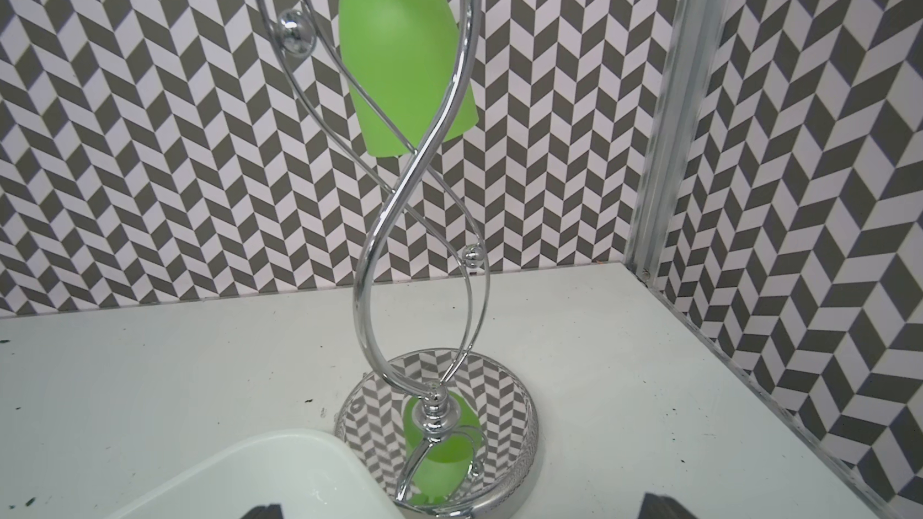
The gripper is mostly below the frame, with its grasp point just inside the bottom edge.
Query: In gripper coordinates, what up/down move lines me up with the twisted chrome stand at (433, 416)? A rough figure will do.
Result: The gripper should go 0.08 m down.
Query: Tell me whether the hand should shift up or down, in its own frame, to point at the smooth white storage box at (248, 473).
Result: The gripper should go down.
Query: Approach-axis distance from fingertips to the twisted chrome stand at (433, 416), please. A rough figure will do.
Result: 0.12 m from the fingertips.
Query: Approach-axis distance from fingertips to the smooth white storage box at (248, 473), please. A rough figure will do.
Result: 0.07 m from the fingertips.
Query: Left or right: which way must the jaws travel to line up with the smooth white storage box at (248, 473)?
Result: Left, that's it.
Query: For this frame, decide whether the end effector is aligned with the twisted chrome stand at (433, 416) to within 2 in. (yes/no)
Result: no
